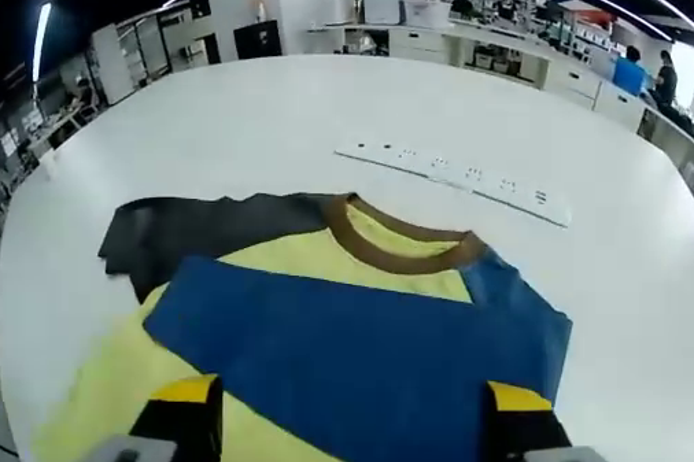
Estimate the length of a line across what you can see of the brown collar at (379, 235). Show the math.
Actual size ≈ 12.9 cm
Endpoints: (325, 217), (466, 264)
Size in the image = √((466 − 325)² + (264 − 217)²) = 149 px
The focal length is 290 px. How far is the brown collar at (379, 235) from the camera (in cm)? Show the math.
Depth = focal length × actual size / size in the image = 290 × 12.9 / 149 = 25.1 cm
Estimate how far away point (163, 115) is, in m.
0.600
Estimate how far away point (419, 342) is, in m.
0.179
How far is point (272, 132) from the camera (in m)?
0.416
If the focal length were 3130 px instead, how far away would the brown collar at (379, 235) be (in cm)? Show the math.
Depth = focal length × actual size / size in the image = 3130 × 12.9 / 149 = 271.0 cm
